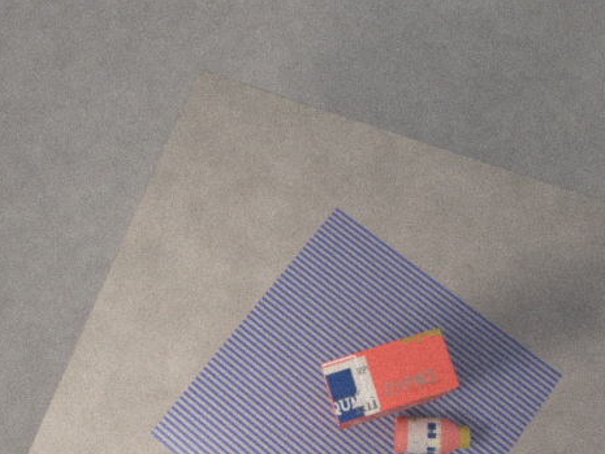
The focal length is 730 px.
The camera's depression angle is 73 deg.
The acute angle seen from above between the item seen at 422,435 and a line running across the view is 3 deg.
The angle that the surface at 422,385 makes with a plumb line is 90 deg.
